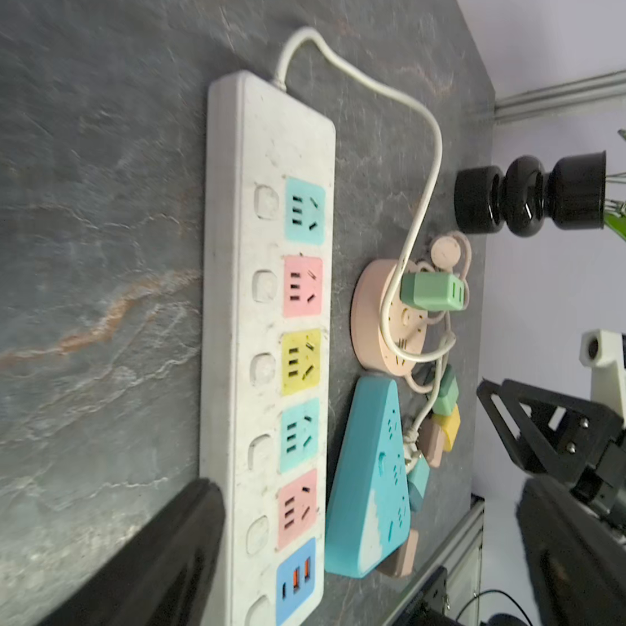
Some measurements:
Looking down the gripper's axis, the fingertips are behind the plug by 8.7 inches.
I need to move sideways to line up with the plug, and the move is 2.2 inches to the right.
